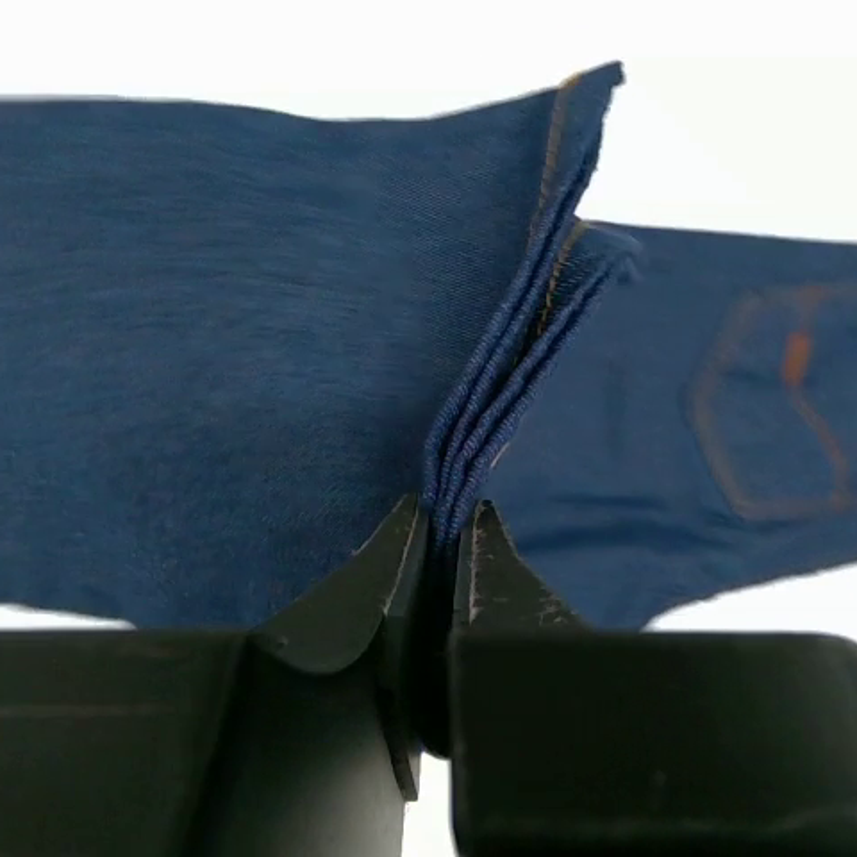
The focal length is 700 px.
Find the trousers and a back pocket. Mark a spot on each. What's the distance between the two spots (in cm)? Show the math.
Trousers: pixel (216, 329), depth ≈ 31.9 cm
Back pocket: pixel (797, 393), depth ≈ 43.8 cm
Difference in the image plane ≈ 32.0 cm
Depth difference = 43.8 − 31.9 = 11.9 cm
Total distance = √(difference in the image plane² + depth difference²) = √(32.0² + 11.9²) = 34.1 cm
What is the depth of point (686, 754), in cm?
3.1
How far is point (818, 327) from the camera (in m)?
0.434
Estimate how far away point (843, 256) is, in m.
0.435
